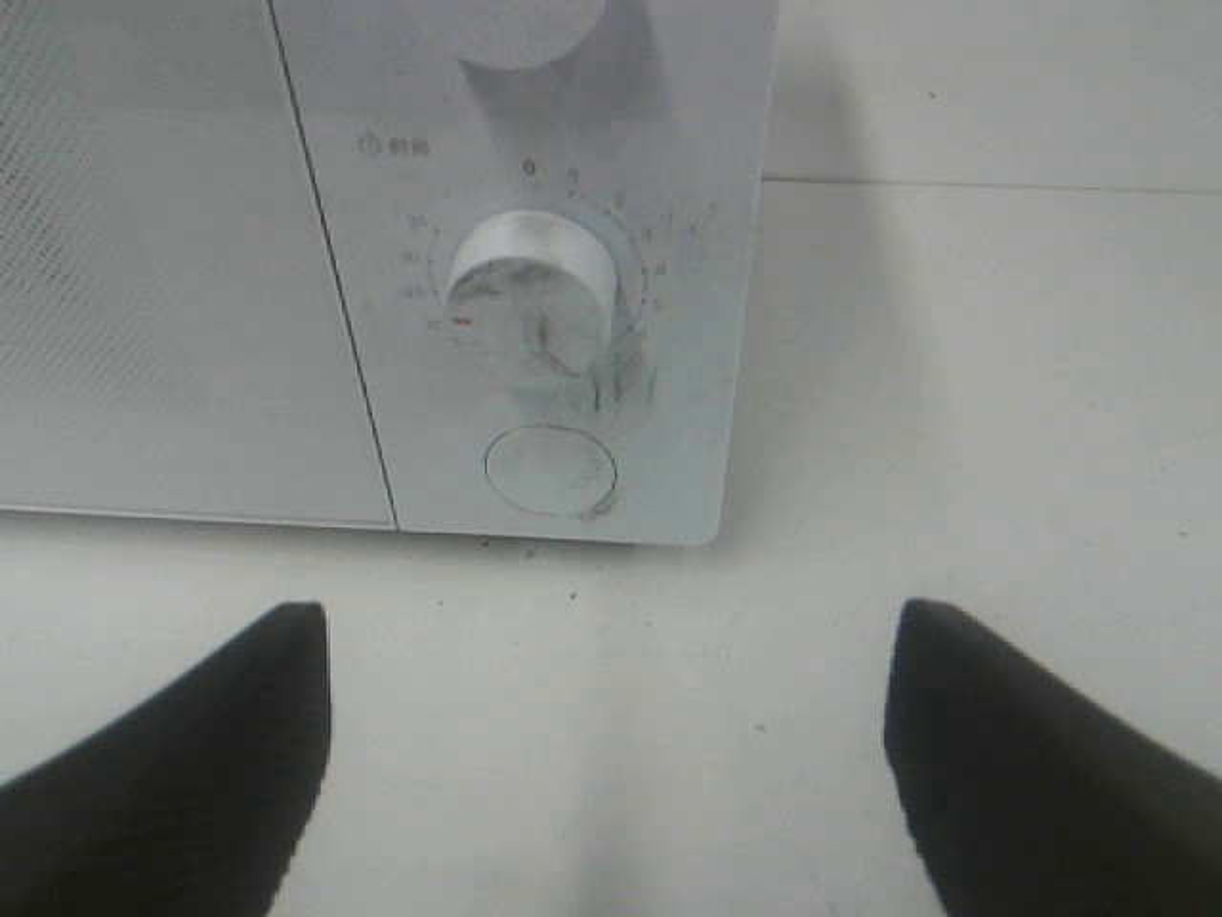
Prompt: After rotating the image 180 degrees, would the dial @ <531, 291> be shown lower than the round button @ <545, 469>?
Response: Yes

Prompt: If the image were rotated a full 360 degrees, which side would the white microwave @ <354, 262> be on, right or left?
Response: Left

